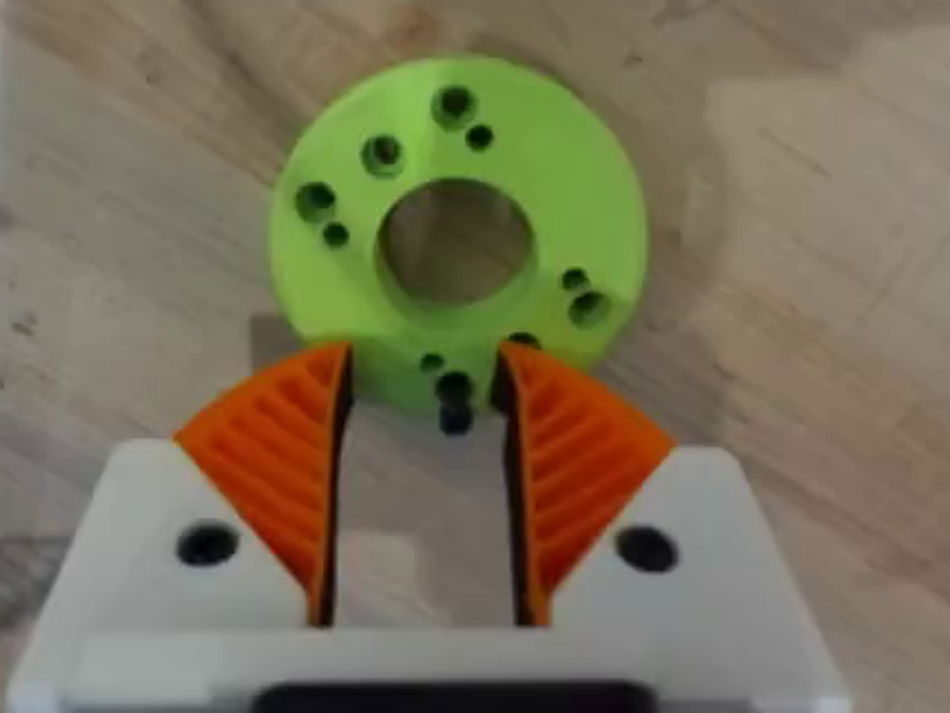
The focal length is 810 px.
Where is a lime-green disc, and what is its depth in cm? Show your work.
Position in the image: (470, 118)
Edge pixels: (277, 293), (629, 166)
Apparent size = √((629 − 277)² + (293 − 166)²) = 374 px
Real size ≈ 8.8 cm
Distance from the camera = focal length × real size / apparent size = 810 × 8.8 / 374 = 19.1 cm
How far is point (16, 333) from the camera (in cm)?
22.8
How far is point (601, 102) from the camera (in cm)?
19.5
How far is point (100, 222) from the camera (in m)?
0.215
